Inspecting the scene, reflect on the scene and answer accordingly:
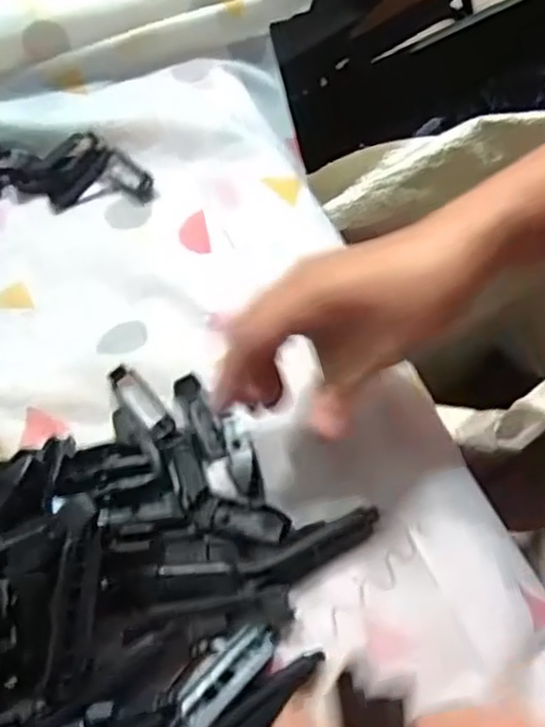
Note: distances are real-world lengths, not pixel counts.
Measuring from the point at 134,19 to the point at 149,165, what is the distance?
12.3cm

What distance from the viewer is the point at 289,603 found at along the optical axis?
348 millimetres

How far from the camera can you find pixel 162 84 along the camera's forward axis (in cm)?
55.1

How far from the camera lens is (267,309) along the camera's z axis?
31.3 cm

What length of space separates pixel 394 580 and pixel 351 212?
35.5cm

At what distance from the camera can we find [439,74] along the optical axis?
38.90 inches

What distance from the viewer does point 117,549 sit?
348mm

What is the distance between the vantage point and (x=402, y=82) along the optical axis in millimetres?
985

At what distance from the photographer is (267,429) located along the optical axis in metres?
0.387

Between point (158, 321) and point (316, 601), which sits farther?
point (158, 321)

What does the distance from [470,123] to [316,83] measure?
42.6cm

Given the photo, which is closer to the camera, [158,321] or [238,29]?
[158,321]

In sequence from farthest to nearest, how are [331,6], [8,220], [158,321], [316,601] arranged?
[331,6] > [8,220] > [158,321] > [316,601]

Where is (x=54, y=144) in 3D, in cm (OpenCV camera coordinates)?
(-15.7, -15.9, 54.0)

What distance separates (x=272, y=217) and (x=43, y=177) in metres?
0.173

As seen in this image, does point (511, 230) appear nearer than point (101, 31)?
Yes

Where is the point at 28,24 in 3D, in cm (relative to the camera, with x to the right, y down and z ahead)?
(-16.9, -23.7, 52.2)

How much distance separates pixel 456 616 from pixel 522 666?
0.035 m

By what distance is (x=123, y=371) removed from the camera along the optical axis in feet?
1.412

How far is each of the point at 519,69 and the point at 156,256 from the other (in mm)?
746

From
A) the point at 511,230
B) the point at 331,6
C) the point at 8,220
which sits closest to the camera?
the point at 511,230

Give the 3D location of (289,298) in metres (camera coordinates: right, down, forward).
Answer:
(0.009, -0.028, 0.314)

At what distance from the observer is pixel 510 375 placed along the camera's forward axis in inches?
32.09
